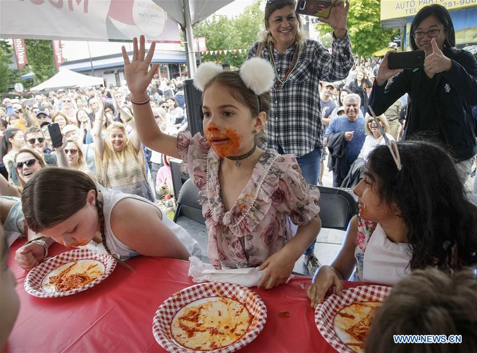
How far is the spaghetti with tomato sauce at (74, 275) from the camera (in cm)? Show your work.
Endpoints: (44, 285), (104, 265)
True span ≈ 27.4 cm
Apparent span = √((104 − 44)² + (285 − 265)²) = 63 px
Focal length ≈ 330 px
Distance from the camera = focal length × true span / apparent span = 330 × 27.4 / 63 = 143.5 cm
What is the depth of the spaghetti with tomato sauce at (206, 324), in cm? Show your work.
Endpoints: (170, 332), (250, 315)
True span ≈ 26.1 cm
Apparent span = √((250 − 170)² + (332 − 315)²) = 82 px
Distance from the camera = focal length × true span / apparent span = 330 × 26.1 / 82 = 105.0 cm
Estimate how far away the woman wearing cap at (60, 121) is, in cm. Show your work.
Endpoints: (53, 113), (66, 125)
True span ≈ 30.6 cm
Apparent span = √((66 − 53)² + (125 − 113)²) = 18 px
Distance from the camera = focal length × true span / apparent span = 330 × 30.6 / 18 = 561.0 cm
